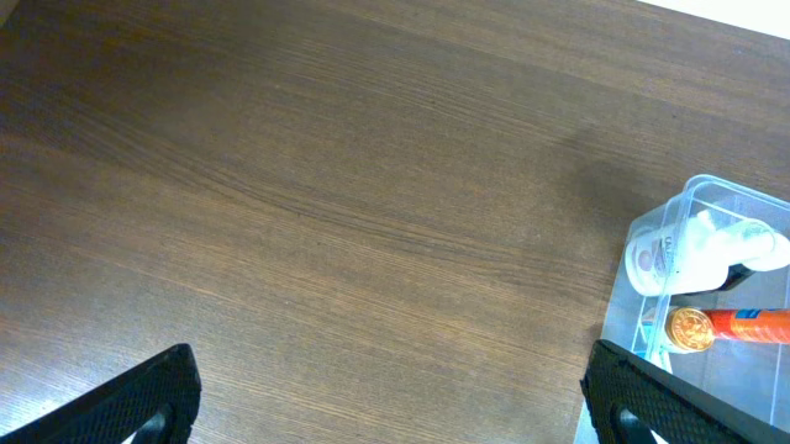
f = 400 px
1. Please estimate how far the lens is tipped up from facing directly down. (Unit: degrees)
16
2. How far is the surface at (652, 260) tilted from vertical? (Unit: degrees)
1
